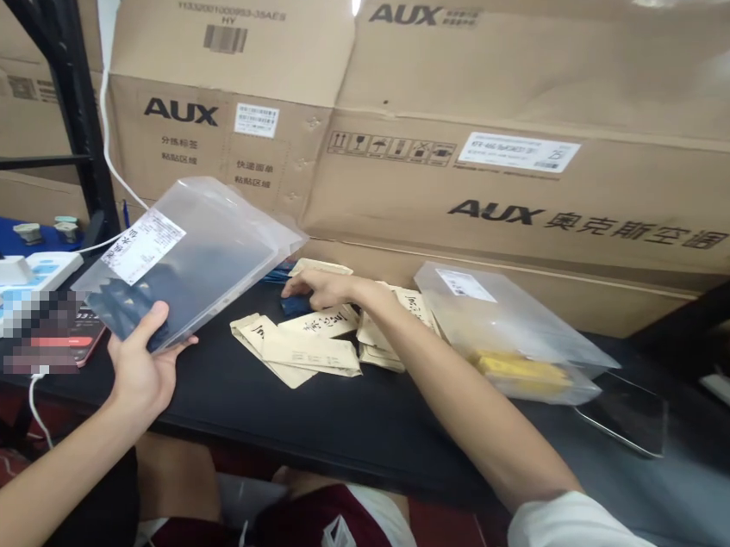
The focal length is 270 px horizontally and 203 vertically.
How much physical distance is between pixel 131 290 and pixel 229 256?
0.420 ft

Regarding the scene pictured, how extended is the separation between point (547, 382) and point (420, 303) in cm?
19.2

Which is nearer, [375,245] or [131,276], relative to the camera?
[131,276]

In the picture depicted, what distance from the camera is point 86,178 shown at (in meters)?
0.363

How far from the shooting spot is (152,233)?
22.5 cm

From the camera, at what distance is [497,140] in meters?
0.461

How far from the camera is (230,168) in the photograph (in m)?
0.414

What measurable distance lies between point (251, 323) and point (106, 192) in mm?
458

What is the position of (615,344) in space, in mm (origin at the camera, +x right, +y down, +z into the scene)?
(501, 198, 809)

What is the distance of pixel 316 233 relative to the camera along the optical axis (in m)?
0.519

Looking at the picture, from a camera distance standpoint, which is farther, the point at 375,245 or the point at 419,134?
the point at 375,245

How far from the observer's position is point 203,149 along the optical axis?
386 mm

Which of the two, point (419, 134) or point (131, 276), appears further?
point (419, 134)

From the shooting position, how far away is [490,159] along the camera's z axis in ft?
1.550

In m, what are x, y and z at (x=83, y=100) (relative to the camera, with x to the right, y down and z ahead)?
(-0.422, -0.360, 0.293)

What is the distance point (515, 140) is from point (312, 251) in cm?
36.8

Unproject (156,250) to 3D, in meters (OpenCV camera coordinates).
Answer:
(-0.208, -0.030, 0.227)

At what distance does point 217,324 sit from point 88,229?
0.426m

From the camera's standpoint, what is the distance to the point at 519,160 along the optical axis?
48.0cm

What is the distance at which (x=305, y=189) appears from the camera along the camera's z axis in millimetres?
462

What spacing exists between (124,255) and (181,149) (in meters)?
0.304
